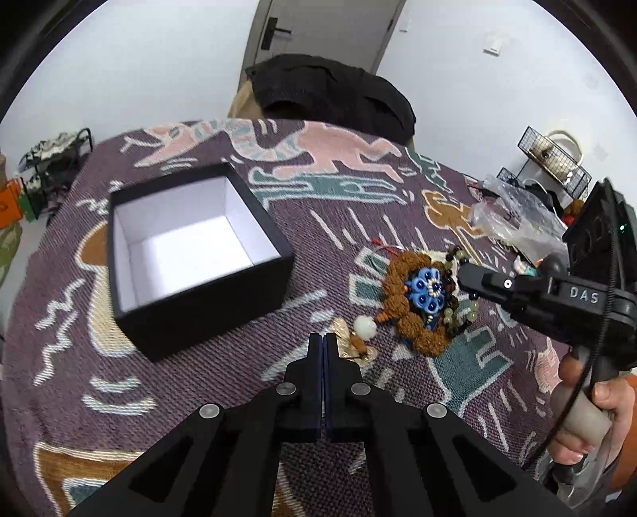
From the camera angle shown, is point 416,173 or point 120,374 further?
point 416,173

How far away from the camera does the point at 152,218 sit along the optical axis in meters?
0.166

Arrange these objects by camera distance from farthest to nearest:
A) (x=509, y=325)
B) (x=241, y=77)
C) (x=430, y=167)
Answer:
(x=241, y=77), (x=430, y=167), (x=509, y=325)

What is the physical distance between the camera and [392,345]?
0.598 feet

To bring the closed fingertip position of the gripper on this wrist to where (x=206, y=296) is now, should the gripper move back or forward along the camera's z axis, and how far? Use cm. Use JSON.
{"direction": "back", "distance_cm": 1.9}

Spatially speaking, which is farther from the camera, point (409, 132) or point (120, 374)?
point (409, 132)

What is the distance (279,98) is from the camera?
0.426 m

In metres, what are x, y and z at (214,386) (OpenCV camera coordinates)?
(-0.065, 0.067, 0.130)

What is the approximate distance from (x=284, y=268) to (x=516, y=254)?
0.462 m

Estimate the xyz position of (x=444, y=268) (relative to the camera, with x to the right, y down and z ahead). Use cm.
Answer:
(10.8, -0.7, 19.5)

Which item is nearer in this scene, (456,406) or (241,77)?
(456,406)

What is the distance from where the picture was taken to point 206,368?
5.30 inches

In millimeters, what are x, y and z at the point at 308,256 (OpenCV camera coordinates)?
(-11, -18, 217)

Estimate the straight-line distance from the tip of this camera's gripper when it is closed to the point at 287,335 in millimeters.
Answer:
43

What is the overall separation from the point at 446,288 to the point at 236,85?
1596 millimetres

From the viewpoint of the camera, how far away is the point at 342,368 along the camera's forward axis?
93 millimetres

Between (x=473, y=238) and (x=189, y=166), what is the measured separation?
433 millimetres

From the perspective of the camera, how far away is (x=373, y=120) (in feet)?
1.708

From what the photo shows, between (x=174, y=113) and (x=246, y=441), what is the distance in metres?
1.699

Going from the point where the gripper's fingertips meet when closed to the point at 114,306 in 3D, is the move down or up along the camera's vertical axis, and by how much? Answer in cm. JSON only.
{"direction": "up", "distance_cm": 2.1}

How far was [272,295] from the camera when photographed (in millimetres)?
153

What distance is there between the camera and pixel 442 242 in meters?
0.299

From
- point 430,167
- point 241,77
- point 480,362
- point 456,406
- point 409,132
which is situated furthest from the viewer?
point 241,77

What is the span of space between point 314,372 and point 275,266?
6.4 cm

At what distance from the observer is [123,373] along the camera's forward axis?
0.111 metres

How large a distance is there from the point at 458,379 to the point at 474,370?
0.026 meters

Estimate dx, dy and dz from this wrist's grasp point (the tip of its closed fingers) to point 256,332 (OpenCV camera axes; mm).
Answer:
(-43, 3, 30)
